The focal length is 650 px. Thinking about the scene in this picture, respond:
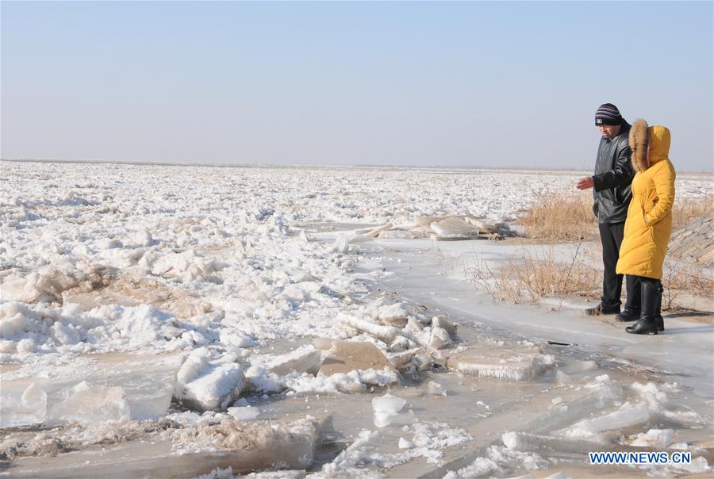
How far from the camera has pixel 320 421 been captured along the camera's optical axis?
295 cm

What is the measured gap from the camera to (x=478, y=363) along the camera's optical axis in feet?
12.5

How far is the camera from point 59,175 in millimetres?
28562

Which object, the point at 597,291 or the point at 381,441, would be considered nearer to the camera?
the point at 381,441

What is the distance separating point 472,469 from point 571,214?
27.5ft

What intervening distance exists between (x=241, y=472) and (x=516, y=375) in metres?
1.82

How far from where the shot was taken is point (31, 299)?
4988 mm

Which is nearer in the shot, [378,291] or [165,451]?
[165,451]

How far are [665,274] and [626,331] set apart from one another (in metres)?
2.01

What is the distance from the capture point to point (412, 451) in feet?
8.72

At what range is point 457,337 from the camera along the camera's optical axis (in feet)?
14.8

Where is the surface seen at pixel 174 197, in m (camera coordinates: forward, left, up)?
(17.19, 4.85, 1.13)

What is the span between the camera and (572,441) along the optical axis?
109 inches

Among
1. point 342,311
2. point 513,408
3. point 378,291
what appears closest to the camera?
point 513,408

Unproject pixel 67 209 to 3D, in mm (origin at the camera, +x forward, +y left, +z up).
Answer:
(12656, 5669, 583)

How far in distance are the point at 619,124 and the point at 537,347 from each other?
189cm

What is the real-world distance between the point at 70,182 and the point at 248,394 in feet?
71.8

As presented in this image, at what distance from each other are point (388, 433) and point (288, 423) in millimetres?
450

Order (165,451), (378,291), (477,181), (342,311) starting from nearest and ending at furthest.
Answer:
(165,451), (342,311), (378,291), (477,181)

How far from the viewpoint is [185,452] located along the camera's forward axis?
246 centimetres

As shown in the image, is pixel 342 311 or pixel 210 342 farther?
pixel 342 311

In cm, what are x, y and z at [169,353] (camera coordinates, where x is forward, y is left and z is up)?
(398, 116, -70)

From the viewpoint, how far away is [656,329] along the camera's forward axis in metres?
4.56
